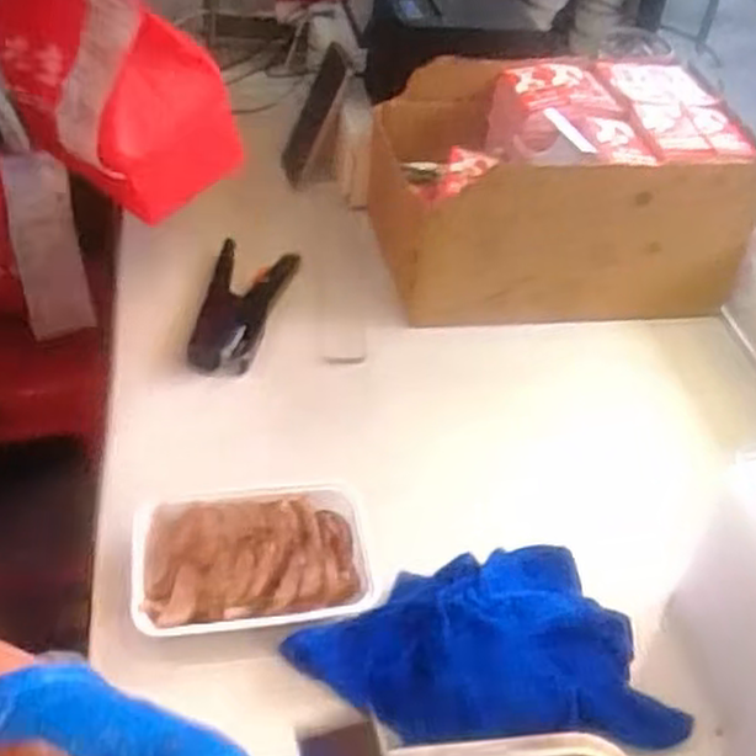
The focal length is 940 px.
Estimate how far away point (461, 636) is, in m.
0.597
